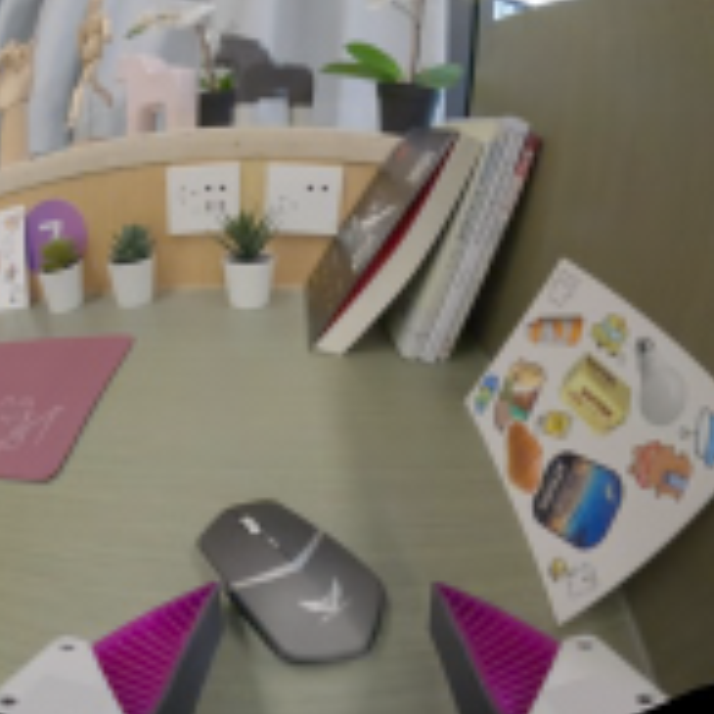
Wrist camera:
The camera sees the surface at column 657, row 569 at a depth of 17.5 centimetres.
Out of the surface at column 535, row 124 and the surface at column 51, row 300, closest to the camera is the surface at column 535, row 124.
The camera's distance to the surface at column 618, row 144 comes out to 22.1 centimetres.
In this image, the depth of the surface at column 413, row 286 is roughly 41.2 centimetres.
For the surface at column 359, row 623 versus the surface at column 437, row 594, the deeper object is the surface at column 359, row 623.
